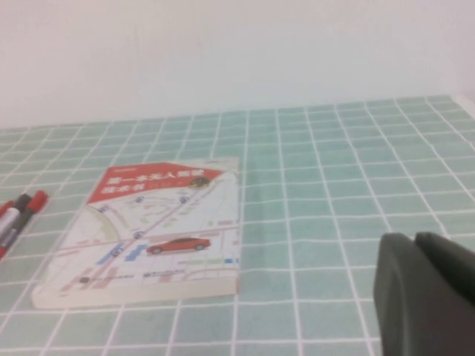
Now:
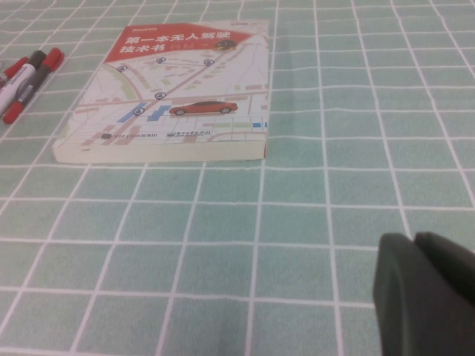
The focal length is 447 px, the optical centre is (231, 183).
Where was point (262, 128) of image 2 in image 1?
[233, 264]
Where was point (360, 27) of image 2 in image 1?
[320, 159]
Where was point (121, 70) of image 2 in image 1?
[102, 211]
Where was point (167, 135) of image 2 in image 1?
[143, 275]
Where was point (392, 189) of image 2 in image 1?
[359, 321]
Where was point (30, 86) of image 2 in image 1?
[14, 230]
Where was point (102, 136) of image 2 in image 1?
[80, 279]
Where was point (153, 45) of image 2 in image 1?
[133, 185]
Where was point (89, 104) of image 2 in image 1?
[70, 247]
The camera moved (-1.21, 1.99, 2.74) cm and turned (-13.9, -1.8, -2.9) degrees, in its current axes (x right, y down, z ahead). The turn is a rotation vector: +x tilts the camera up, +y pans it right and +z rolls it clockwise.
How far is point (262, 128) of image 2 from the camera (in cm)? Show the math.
In image 1: (233, 264)
Lens distortion: small
Without the rotation = (233, 264) rotated by (13.9, 1.8, 2.9) degrees = (246, 155)
Disparity in y = 155 − 128 = 27 px
Pixels from centre = 155 − 183 = -28 px
Depth = (focal length × move down − pixels from centre × move ahead) / disparity = (447 × 1.99 − (-28) × 2.74) / 27 = (889.53 − (-76.72)) / 27 = 966.25 / 27 = 35.8 cm
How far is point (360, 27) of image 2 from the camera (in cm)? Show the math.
In image 1: (320, 159)
Lens distortion: small
Without the rotation = (320, 159) rotated by (13.9, 1.8, 2.9) degrees = (343, 51)
Disparity in y = 51 − 27 = 24 px
Pixels from centre = 51 − 183 = -132 px
Depth = (focal length × move down − pixels from centre × move ahead) / disparity = (447 × 1.99 − (-132) × 2.74) / 24 = (889.53 − (-361.68)) / 24 = 1251.21 / 24 = 52.1 cm
